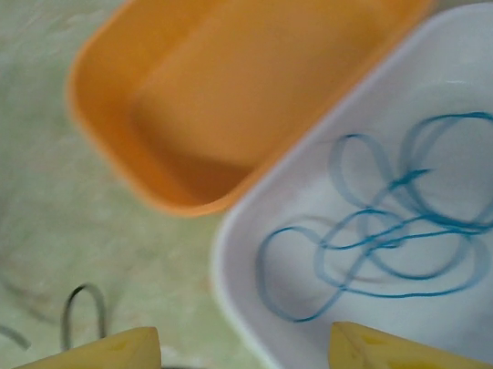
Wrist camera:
fingertip move to the orange bin at pixel (x=205, y=78): 3 cm left, 4 cm up and 25 cm forward.
